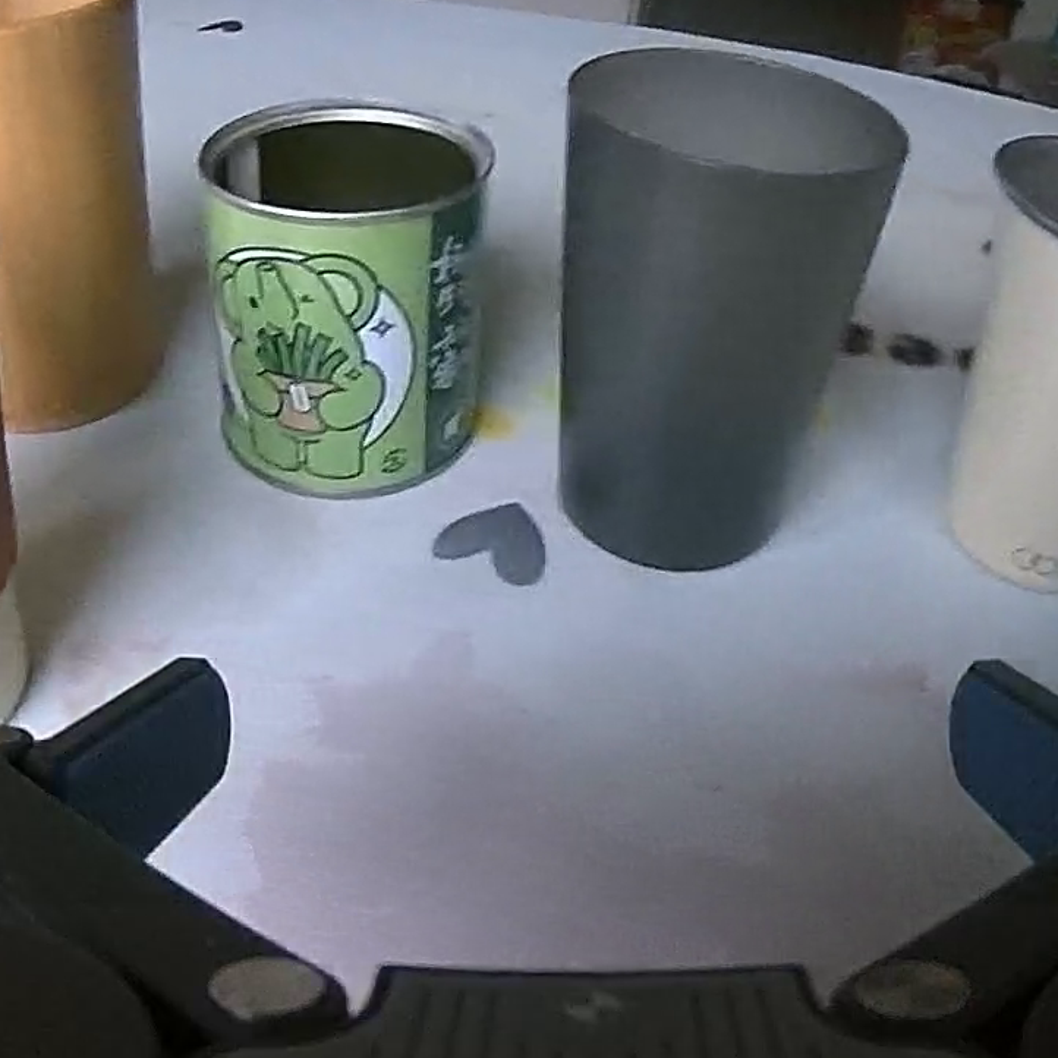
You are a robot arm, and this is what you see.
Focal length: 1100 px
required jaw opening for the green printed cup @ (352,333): 6.1 cm
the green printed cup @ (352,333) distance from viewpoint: 24.0 cm
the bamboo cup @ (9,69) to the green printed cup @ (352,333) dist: 10.2 cm
